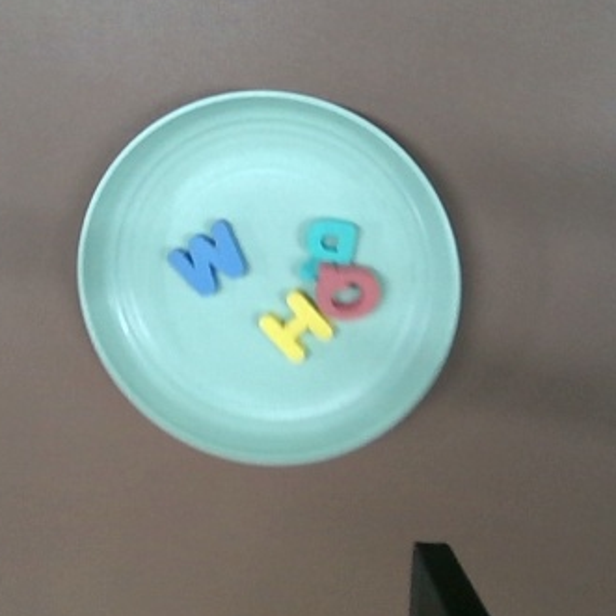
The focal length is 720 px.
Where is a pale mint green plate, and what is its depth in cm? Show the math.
Position in the image: (267, 162)
Edge pixels: (79, 278), (458, 278)
Size in the image = 458 - 79 = 379 px
True size ≈ 19.7 cm
Distance = focal length · true size / size in the image = 720 · 19.7 / 379 = 37.4 cm
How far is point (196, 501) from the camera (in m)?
0.450
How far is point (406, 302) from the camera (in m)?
0.379
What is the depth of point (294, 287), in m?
0.392
